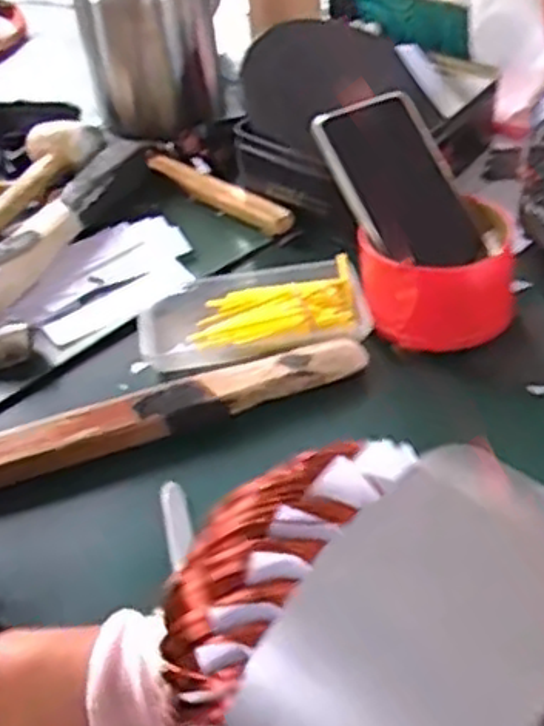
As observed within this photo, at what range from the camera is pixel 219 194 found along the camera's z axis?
2.451 ft

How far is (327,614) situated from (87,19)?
0.674 m

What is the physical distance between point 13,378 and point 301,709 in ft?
1.390

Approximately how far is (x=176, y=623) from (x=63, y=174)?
550 millimetres

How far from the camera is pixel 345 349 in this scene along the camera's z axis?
597 mm

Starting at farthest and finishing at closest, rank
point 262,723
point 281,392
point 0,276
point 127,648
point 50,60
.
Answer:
1. point 50,60
2. point 0,276
3. point 281,392
4. point 127,648
5. point 262,723

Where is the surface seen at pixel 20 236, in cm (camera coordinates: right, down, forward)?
(-19.1, -9.7, 69.1)

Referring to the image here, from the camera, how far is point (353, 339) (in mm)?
603

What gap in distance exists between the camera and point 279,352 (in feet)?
1.965

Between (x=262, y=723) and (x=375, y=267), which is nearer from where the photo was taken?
(x=262, y=723)

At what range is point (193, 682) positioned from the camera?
0.294 meters

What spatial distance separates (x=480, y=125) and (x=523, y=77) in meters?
0.084

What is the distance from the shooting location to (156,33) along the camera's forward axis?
30.46 inches

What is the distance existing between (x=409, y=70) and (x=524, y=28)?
5.26 inches

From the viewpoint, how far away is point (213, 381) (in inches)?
23.01

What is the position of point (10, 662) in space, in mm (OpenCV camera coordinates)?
(-103, 117, 376)

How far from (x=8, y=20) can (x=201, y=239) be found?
53.8 cm

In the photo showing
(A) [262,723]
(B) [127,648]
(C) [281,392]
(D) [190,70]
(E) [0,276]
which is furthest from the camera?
(D) [190,70]

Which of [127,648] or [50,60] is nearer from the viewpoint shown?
[127,648]

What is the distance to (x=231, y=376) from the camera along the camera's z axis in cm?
59.0

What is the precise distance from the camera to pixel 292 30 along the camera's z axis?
0.778 m

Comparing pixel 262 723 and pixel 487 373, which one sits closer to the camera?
pixel 262 723

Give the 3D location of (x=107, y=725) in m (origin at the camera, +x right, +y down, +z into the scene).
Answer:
(-0.064, 0.140, 0.373)
